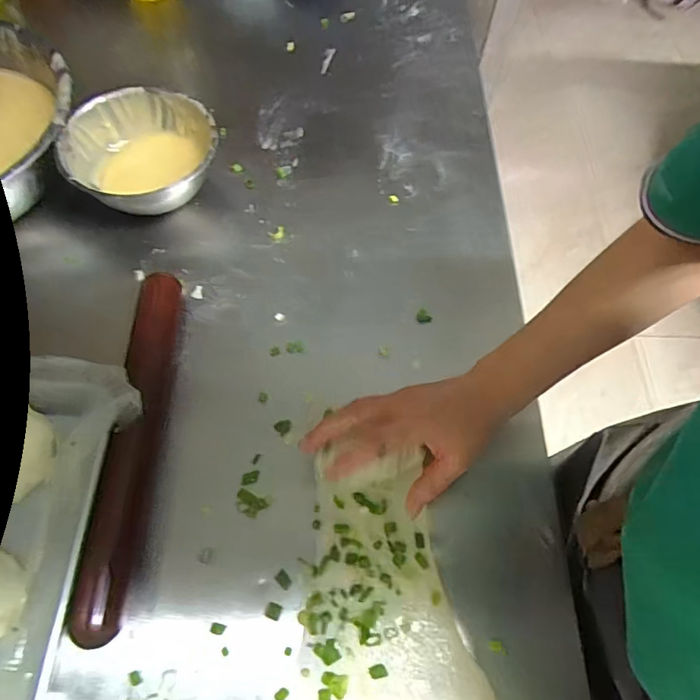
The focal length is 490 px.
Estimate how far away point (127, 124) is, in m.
0.53
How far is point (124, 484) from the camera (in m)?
0.42
